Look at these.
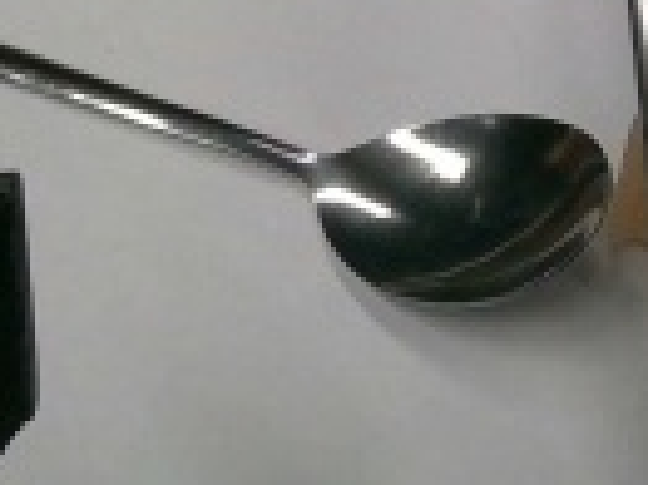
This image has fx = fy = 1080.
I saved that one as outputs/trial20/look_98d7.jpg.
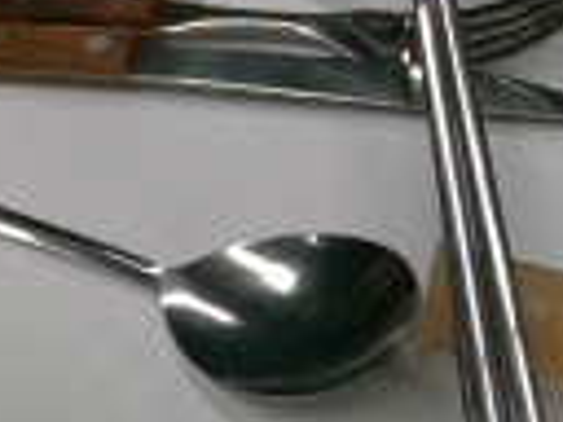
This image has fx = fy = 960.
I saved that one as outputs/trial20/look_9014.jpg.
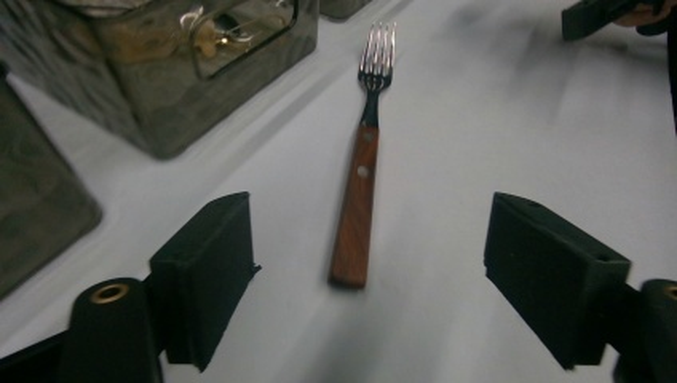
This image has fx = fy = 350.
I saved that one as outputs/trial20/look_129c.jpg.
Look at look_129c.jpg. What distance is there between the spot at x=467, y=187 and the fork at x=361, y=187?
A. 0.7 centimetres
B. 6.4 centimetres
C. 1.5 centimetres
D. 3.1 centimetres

B. 6.4 centimetres

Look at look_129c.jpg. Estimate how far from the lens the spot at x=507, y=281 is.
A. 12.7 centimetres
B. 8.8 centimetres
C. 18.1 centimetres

B. 8.8 centimetres

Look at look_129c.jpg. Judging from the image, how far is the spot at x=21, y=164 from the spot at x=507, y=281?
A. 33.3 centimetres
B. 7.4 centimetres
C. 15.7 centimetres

C. 15.7 centimetres

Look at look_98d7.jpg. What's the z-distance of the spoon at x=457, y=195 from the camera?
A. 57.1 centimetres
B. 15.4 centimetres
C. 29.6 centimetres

B. 15.4 centimetres

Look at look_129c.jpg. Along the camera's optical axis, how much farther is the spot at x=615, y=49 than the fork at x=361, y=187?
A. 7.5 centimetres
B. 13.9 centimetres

B. 13.9 centimetres

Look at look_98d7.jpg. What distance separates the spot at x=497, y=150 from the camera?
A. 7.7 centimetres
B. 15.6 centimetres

B. 15.6 centimetres

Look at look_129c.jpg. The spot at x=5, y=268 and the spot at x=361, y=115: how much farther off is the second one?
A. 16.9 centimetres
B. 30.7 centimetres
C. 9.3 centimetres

C. 9.3 centimetres

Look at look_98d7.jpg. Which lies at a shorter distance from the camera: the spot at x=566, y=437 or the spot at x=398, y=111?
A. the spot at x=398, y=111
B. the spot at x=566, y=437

B. the spot at x=566, y=437

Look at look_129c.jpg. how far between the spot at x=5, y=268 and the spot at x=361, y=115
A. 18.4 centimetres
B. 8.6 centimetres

A. 18.4 centimetres

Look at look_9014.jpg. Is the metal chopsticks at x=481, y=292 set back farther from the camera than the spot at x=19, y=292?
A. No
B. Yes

A. No

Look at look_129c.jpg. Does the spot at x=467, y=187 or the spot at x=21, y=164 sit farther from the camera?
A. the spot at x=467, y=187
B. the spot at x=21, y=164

A. the spot at x=467, y=187

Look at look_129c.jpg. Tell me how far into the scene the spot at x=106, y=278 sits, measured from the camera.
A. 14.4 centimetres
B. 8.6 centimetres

A. 14.4 centimetres

